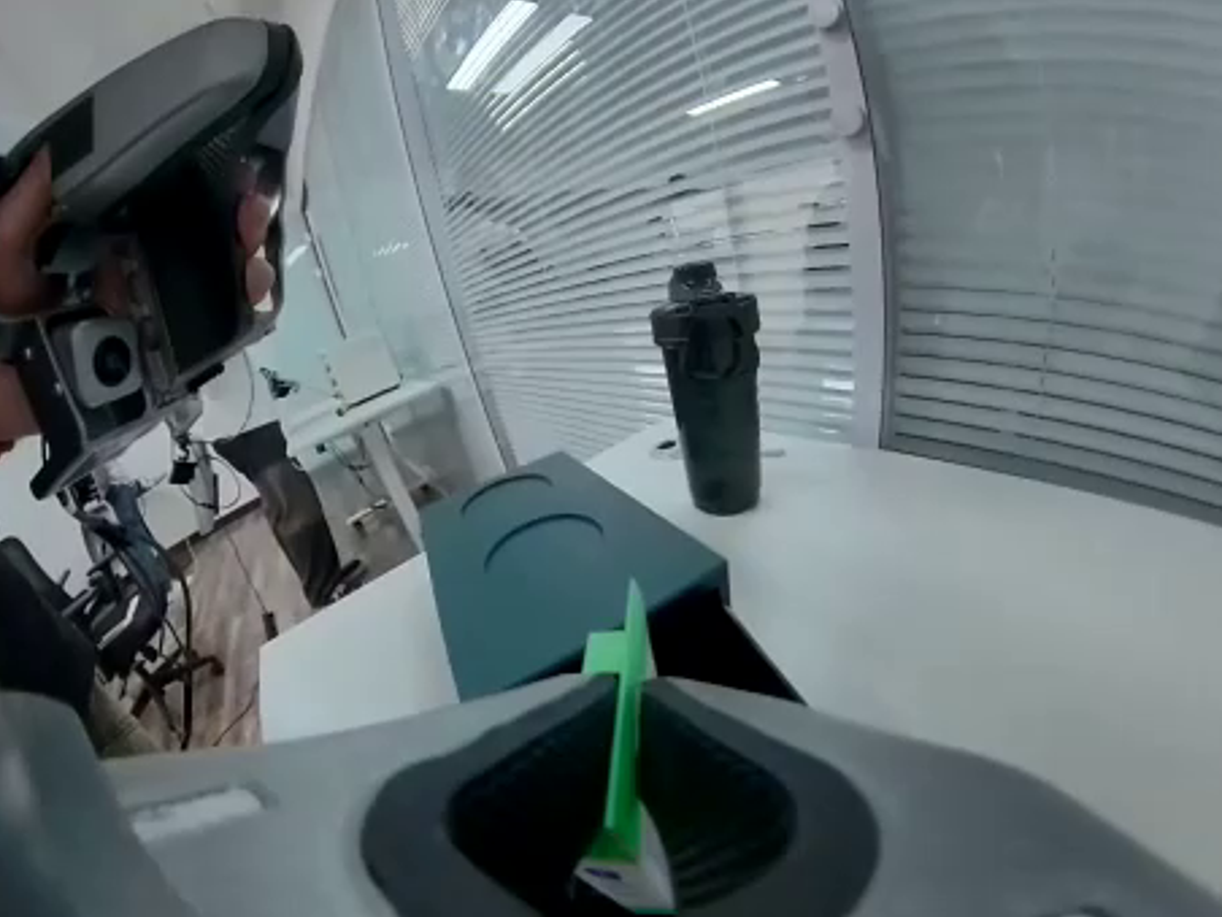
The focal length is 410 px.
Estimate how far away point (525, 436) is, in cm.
120.8
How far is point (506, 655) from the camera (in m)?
0.190
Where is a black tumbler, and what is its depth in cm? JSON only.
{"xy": [717, 398], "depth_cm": 32.4}
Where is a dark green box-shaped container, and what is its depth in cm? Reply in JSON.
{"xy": [560, 566], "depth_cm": 24.8}
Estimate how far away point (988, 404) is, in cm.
32.6
